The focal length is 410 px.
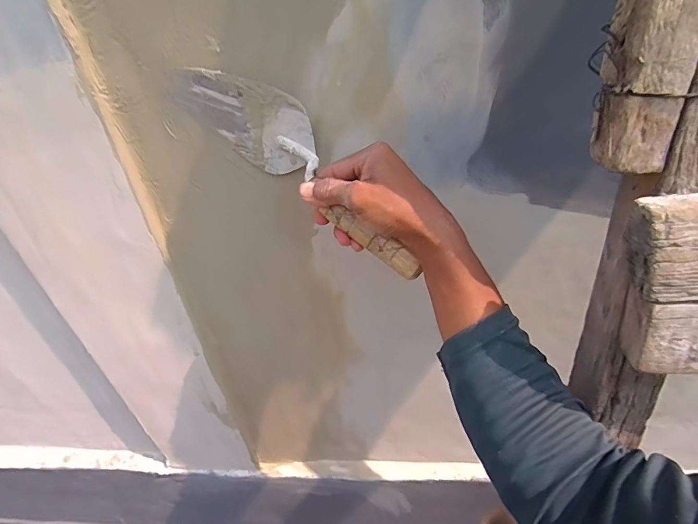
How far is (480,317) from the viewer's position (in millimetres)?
326

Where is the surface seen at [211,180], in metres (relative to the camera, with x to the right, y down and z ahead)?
(-0.159, -0.094, 0.474)

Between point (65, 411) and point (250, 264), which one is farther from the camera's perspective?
point (65, 411)

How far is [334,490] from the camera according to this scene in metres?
0.90

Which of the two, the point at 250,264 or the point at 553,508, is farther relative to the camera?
the point at 250,264

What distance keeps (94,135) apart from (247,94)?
175mm

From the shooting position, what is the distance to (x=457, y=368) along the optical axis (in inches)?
13.43

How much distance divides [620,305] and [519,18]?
25.2 centimetres

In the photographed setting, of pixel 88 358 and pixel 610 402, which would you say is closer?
pixel 610 402

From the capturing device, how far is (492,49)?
1.199ft

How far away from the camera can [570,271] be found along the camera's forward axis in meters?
0.51

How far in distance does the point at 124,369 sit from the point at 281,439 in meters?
0.32

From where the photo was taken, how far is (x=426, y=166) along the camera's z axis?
0.44m

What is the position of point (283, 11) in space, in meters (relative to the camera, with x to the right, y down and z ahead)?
(-0.057, -0.219, 0.359)

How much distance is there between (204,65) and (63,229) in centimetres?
29.0

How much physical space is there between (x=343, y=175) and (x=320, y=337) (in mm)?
322

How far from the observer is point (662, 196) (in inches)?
9.52

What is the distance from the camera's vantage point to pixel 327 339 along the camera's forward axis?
0.64 metres

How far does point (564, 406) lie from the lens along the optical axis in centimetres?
31.5

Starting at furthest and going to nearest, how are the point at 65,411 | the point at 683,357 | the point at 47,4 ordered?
1. the point at 65,411
2. the point at 47,4
3. the point at 683,357

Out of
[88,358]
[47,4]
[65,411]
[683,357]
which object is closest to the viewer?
[683,357]

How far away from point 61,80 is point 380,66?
307 mm

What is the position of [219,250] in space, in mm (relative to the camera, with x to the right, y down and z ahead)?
(-169, -15, 535)
